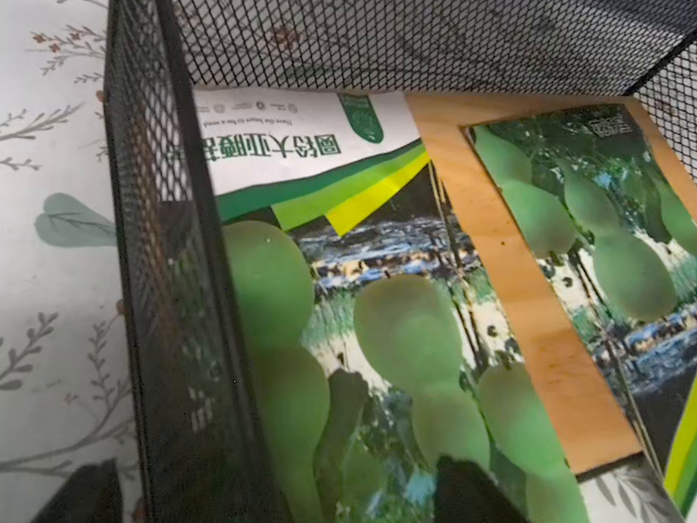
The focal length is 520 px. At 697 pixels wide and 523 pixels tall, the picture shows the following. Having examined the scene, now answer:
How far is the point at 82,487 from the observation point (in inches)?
3.27

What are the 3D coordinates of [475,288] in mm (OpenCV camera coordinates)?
(43, 8, 197)

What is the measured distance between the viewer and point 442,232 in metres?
0.200

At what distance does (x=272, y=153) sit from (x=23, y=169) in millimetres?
86

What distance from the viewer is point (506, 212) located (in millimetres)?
218

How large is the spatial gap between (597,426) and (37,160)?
0.214 m

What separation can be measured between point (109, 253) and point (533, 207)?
0.168 meters

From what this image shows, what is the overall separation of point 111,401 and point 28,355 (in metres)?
0.027

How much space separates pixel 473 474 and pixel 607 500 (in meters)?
0.137

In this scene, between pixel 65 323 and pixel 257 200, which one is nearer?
pixel 65 323

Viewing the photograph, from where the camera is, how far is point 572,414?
202 millimetres

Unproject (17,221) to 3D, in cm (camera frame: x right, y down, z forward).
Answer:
(-10.6, -1.2, 15.2)

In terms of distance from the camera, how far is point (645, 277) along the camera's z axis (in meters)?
0.240

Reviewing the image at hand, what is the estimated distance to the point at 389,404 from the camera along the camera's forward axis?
0.555ft

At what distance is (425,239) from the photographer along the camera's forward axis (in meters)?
0.195

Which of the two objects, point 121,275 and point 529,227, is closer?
point 121,275

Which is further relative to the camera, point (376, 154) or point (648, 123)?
point (648, 123)

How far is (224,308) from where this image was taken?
83mm

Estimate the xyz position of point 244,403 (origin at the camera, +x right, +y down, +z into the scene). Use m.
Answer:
(-0.016, 0.020, 0.080)

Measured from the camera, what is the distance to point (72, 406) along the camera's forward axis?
14.1 centimetres

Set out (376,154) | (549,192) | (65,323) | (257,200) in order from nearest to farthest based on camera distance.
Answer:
1. (65,323)
2. (257,200)
3. (376,154)
4. (549,192)

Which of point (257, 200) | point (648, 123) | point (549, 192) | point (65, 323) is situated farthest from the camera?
point (648, 123)

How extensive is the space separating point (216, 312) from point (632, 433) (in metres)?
0.183
